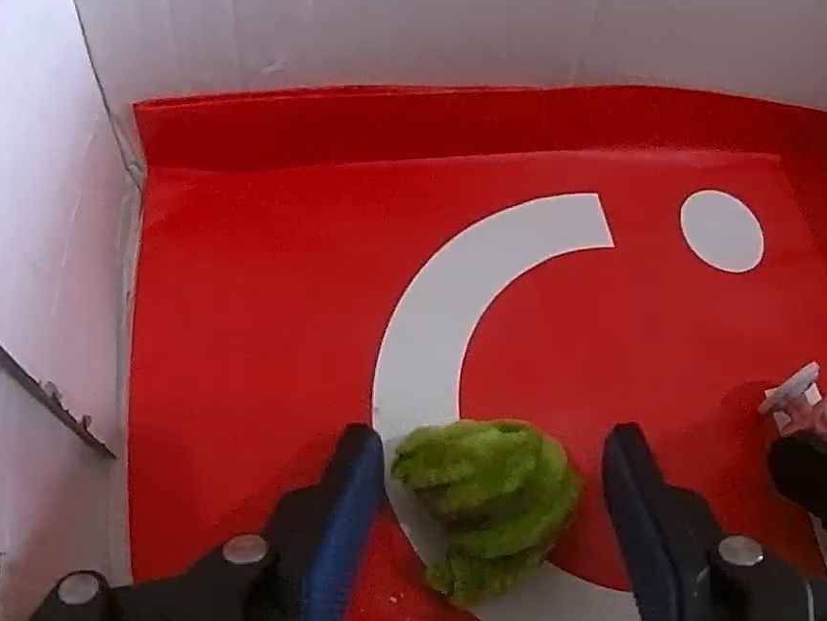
Question: Hey, how wide's the fuzzy green plush toy at 503,487? Reply in plain English.
Answer: Roughly 1 in.

Question: depth from camera for the cardboard box at 76,13
Reply in plain English.
Answer: It's about 4 in away.

Question: what is distance of the fuzzy green plush toy at 503,487 to the camera
Reply in plain English.
Answer: That's 4 in.

Question: In the actual world, the fuzzy green plush toy at 503,487 is how far from the cardboard box at 76,13? Reply in plain English.
Answer: roughly 6 in

